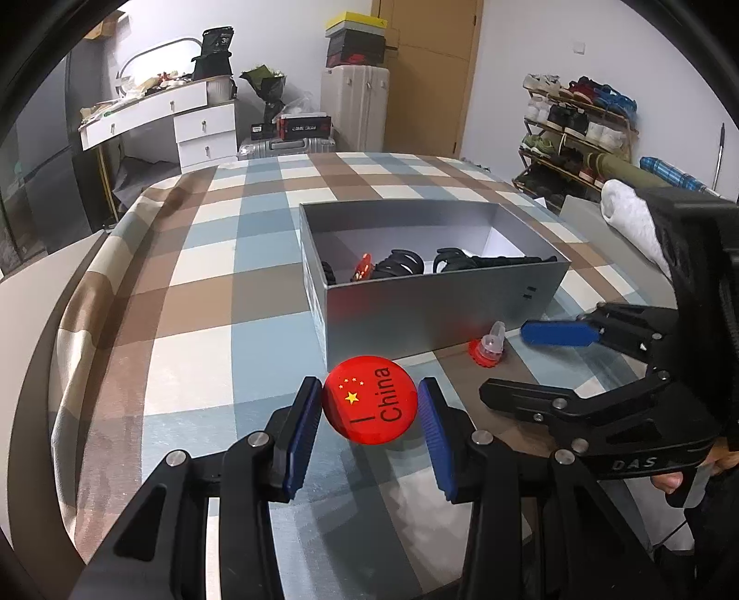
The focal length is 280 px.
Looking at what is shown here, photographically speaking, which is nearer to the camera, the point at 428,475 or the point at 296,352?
the point at 428,475

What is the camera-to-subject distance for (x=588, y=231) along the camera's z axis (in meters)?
0.382

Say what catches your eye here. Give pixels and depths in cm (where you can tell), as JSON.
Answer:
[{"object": "white dresser", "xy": [184, 120], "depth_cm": 96.9}, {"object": "shoe rack", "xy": [577, 124], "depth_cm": 86.1}, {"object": "grey box", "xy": [434, 319], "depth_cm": 16.1}, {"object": "round red badge", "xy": [370, 400], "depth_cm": 11.8}, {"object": "checked cloth", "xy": [194, 276], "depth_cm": 22.0}, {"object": "white towel", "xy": [633, 217]}]

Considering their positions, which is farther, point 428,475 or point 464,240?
point 464,240

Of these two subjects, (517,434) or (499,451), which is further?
(517,434)

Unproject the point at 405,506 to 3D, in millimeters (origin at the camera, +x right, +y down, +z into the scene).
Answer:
(17, 91, 113)

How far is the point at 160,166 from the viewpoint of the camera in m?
1.284

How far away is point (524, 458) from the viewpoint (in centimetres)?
7.1

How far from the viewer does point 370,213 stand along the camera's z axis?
0.681 ft

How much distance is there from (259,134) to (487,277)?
56.90 inches

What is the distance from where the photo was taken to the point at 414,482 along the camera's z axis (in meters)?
0.122

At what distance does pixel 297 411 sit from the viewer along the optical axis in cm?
9.1

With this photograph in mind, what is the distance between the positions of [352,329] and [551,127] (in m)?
1.620

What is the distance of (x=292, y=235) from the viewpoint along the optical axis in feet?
0.912

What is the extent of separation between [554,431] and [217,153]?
5.586 feet

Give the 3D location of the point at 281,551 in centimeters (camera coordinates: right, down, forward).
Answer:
(-3.9, 10.6, 9.0)

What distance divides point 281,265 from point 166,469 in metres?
0.203

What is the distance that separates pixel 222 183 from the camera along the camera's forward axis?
1.316ft
